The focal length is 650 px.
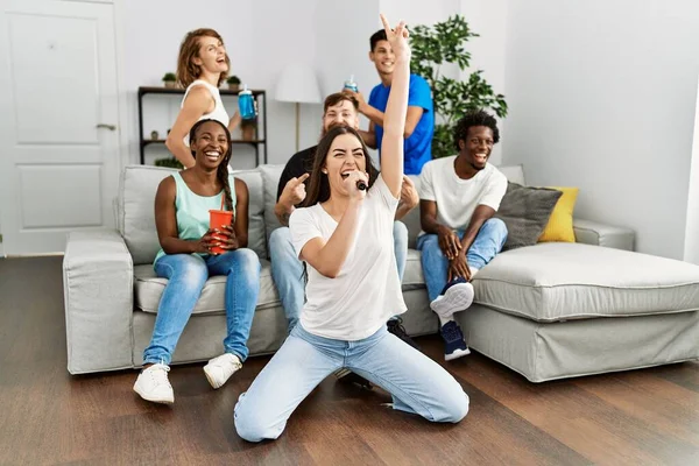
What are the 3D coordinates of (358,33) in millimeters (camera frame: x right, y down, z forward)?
(65, -1482, 4820)

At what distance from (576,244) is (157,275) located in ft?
6.50

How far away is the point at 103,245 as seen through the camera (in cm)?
266

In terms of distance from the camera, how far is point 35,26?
203 inches

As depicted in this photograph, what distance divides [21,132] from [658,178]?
468 centimetres

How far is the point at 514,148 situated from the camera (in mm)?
4422

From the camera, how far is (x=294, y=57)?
233 inches

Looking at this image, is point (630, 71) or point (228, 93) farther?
point (228, 93)

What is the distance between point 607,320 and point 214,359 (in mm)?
1499

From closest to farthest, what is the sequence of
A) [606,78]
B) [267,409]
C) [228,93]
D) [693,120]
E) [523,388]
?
[267,409] < [523,388] < [693,120] < [606,78] < [228,93]

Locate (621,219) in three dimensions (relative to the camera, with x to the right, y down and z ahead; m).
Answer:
(1.46, -0.07, 3.49)

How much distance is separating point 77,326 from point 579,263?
197cm

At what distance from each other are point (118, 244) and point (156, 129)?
10.3 ft

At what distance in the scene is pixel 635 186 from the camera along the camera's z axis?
3.38 metres

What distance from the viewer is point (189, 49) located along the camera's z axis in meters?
2.82

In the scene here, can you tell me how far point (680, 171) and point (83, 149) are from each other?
14.7 ft

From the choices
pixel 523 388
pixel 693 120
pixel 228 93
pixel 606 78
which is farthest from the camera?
pixel 228 93

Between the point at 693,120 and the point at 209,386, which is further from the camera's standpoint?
the point at 693,120

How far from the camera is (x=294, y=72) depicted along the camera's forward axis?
218 inches

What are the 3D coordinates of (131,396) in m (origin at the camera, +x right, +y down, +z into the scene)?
(-0.77, 0.58, 2.30)

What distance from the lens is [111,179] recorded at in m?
5.51

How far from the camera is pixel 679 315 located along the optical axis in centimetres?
262

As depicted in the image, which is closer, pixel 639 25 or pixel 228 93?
pixel 639 25
